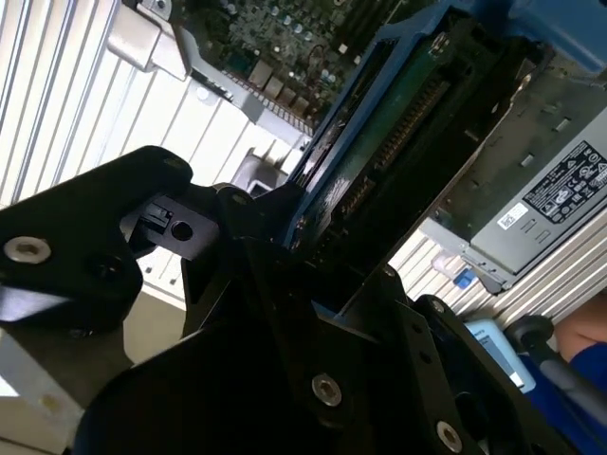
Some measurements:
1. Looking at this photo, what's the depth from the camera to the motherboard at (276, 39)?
The camera is 0.404 m from the motherboard at (276, 39).
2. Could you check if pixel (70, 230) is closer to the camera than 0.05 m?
no
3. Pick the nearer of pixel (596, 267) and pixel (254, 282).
That would be pixel (254, 282).
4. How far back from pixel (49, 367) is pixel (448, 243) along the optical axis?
Approximately 0.288 m.
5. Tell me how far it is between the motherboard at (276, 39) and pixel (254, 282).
Straight line: 0.387 m.
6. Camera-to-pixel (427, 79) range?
Its depth is about 0.098 m.
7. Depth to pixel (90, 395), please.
Roughly 0.059 m from the viewpoint.
